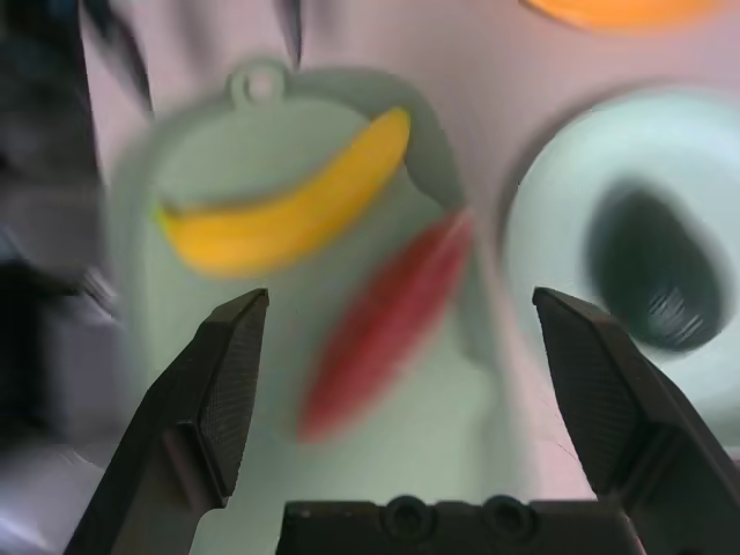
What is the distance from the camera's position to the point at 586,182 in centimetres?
25.7

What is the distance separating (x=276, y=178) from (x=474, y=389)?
167 mm

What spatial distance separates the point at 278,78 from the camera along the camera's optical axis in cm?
28.3

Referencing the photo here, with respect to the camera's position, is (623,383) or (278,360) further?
(278,360)

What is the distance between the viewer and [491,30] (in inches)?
11.07

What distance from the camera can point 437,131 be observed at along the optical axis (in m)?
0.272

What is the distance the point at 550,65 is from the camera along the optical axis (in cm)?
27.6

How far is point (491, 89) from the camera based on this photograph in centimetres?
27.6

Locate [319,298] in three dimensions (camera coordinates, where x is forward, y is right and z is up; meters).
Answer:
(0.262, -0.025, -0.013)

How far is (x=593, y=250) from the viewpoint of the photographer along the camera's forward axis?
0.253 meters

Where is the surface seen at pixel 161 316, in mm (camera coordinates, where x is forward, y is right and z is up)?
(265, -118, -23)

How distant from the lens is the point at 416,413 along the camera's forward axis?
0.820 feet

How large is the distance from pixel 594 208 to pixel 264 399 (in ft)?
0.707

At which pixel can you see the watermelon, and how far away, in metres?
(382, 335), 0.233 metres

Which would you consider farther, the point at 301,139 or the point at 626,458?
the point at 301,139

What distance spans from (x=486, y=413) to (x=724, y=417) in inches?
4.65

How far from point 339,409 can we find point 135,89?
234 mm
